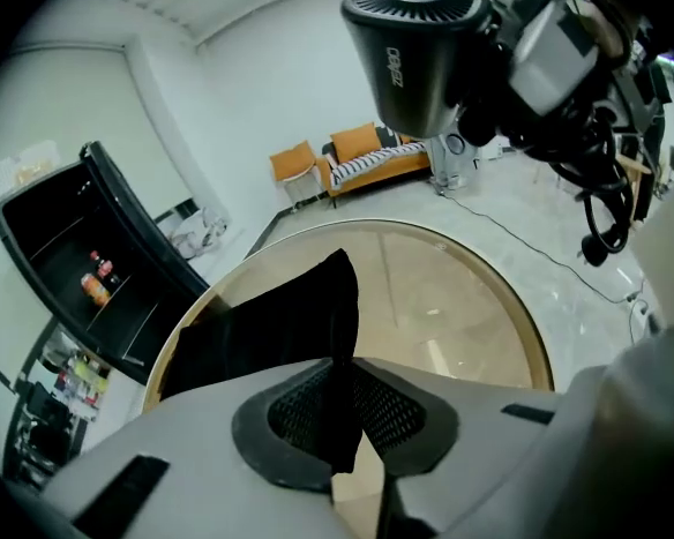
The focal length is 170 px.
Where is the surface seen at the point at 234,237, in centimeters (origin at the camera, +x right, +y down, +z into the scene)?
(-88.5, -28.1, 138.1)

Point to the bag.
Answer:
(271, 326)

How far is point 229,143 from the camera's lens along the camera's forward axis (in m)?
1.45

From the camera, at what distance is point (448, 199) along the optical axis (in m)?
1.17

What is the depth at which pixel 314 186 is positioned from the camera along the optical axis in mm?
2157

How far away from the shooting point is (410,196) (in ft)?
4.60

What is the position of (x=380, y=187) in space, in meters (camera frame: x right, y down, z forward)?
(0.475, -0.909, 1.794)

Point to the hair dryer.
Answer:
(420, 49)

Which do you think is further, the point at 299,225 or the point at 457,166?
the point at 299,225

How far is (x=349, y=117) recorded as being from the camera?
1665 millimetres

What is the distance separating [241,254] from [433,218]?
154.9 cm

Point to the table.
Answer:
[466,314]

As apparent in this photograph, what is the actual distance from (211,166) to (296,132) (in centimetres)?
108.1

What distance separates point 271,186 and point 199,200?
1.04m

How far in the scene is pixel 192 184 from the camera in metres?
1.13

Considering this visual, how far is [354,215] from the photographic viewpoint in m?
1.51

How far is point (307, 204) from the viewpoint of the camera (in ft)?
7.54

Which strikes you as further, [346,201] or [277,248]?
[346,201]

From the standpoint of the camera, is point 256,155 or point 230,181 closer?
point 230,181

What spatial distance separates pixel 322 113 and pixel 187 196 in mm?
1679
